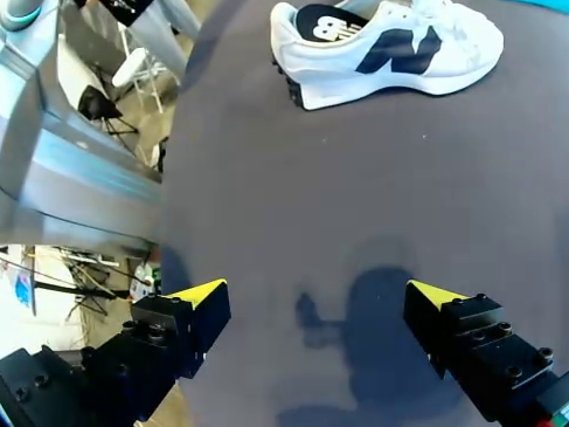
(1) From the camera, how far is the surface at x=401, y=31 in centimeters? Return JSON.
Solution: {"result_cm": 16.3}
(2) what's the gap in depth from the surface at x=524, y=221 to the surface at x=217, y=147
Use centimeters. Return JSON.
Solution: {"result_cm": 15.9}
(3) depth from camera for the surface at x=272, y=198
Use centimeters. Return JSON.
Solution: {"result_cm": 27.1}
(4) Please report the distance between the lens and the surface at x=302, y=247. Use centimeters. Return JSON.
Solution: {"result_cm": 24.8}
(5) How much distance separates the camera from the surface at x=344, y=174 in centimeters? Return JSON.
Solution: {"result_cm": 24.5}
